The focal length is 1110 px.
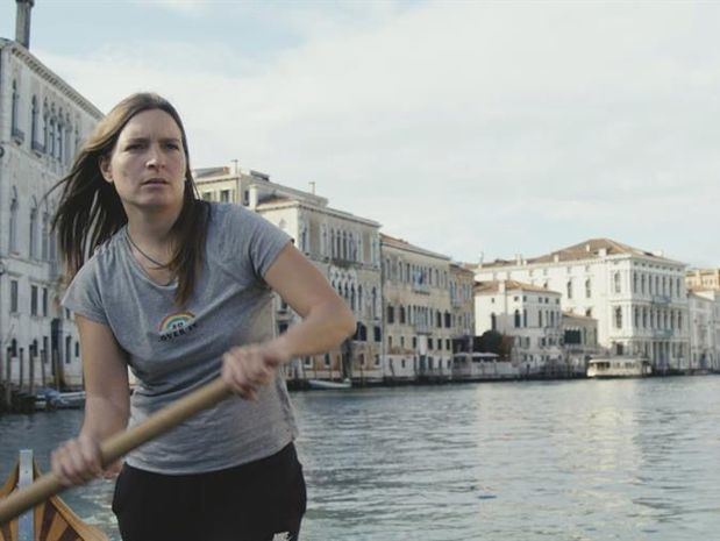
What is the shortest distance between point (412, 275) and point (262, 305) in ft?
166

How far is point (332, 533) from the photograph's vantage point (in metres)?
6.61

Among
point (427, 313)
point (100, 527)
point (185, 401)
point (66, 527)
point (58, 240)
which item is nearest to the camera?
point (185, 401)

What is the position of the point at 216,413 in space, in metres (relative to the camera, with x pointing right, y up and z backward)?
(-0.22, -0.22, -1.70)

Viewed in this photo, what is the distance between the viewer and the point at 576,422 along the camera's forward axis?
17141 millimetres

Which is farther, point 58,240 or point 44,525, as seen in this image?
point 44,525

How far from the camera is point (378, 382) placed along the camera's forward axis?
4650 centimetres

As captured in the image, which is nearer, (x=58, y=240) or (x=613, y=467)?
(x=58, y=240)

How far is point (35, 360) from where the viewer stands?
84.2 ft

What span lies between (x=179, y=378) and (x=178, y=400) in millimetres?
61

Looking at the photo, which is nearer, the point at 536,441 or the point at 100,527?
the point at 100,527

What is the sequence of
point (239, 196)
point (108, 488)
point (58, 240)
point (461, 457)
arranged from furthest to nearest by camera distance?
point (239, 196)
point (461, 457)
point (108, 488)
point (58, 240)

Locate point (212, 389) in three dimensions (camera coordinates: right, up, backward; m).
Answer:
(-0.20, -0.16, -1.52)

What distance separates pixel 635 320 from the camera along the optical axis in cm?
7138

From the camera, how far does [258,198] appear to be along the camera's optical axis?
139ft

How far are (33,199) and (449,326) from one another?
31.5 metres

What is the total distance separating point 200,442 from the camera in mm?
1714

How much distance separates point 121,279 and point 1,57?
24600 millimetres

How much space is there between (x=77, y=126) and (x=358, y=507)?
81.7 ft

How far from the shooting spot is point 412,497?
802cm

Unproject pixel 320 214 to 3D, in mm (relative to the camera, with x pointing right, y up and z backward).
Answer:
(-1587, 2240, -44406)

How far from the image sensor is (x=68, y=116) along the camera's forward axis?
2956cm

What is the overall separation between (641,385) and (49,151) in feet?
87.1
